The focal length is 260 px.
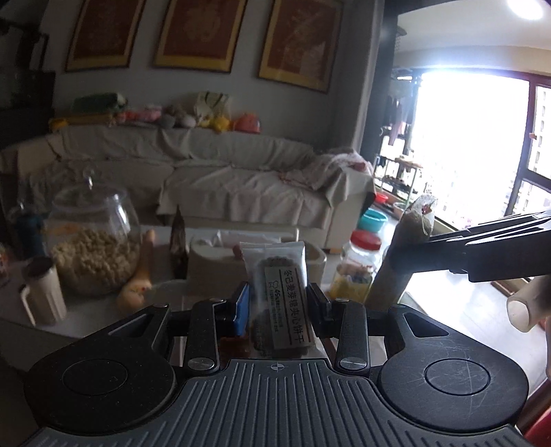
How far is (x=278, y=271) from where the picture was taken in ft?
0.499

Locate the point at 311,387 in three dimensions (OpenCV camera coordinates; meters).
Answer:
(0.008, 0.038, 0.053)

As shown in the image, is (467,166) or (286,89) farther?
(467,166)

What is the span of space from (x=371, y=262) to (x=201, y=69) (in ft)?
6.925

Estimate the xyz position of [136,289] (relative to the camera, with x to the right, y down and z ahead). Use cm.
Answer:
(-32.7, 14.5, 53.1)

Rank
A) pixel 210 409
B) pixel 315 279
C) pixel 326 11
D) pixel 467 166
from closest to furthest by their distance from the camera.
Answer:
pixel 210 409 < pixel 315 279 < pixel 326 11 < pixel 467 166

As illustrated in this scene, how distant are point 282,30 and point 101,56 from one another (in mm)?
1658

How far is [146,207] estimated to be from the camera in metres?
1.384

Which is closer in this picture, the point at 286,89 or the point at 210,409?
the point at 210,409

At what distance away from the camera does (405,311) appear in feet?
0.280

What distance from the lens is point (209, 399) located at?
48 millimetres

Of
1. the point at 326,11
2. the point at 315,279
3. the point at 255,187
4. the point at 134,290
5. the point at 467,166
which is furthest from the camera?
the point at 467,166

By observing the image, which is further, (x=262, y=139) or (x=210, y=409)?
(x=262, y=139)

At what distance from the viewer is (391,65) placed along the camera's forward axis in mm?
1828

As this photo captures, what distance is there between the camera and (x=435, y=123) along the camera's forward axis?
265.8 centimetres

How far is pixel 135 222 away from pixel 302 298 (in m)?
0.627

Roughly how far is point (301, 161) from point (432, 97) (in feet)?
7.373

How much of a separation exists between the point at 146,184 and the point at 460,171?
3.228 metres

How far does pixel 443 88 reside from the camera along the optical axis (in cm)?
248.9

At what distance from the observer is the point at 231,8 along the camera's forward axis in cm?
161.8

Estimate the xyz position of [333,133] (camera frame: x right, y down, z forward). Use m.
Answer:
(0.518, -0.855, 2.200)

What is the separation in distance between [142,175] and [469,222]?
3.300m

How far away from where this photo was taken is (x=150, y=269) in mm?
685
